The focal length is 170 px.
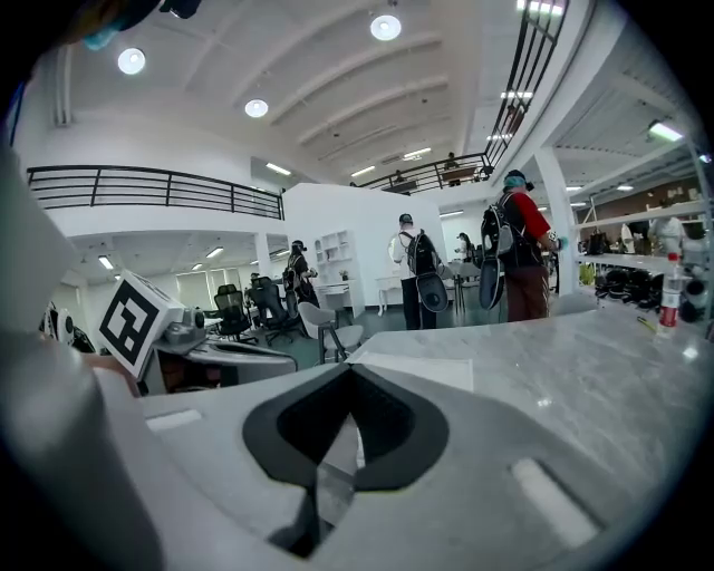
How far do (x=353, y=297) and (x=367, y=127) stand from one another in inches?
237.57

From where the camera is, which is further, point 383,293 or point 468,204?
point 468,204

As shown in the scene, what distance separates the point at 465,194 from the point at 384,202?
2484 mm

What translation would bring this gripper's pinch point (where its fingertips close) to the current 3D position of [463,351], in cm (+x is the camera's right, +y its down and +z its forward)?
(33.2, 15.5, 33.0)

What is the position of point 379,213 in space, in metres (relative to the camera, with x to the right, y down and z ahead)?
(0.504, -1.447, 3.340)

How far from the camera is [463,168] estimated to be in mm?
3732

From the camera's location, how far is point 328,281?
13.169 feet

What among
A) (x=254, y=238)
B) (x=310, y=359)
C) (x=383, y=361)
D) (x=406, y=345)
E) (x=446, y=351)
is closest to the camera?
(x=383, y=361)

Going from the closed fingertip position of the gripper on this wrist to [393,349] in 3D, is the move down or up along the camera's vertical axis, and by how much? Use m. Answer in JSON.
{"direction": "down", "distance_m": 0.179}

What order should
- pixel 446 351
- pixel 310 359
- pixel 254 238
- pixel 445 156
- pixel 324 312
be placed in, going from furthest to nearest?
1. pixel 445 156
2. pixel 254 238
3. pixel 310 359
4. pixel 324 312
5. pixel 446 351

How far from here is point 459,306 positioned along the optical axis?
2.733 meters

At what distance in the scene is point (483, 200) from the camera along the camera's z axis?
3.705 m

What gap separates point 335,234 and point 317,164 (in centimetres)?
471.1

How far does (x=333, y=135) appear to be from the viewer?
499.9 centimetres

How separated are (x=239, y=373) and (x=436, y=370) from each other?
322 mm

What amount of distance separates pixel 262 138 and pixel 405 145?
5.353m

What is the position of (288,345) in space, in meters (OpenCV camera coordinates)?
(-1.056, 0.980, 2.458)

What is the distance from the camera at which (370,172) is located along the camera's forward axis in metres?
6.627

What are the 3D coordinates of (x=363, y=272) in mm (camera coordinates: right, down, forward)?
(164, -226, 3679)

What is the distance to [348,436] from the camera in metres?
0.243

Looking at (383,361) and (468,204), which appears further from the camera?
(468,204)

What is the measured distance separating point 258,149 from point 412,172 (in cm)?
491.8

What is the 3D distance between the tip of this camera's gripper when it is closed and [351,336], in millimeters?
1346

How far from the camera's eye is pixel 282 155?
4782 millimetres

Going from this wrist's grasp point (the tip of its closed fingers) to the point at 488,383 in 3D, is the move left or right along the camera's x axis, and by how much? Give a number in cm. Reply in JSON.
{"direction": "right", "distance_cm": 30.3}

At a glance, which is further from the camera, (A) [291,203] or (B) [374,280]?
(A) [291,203]

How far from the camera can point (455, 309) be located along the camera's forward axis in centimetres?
272.9
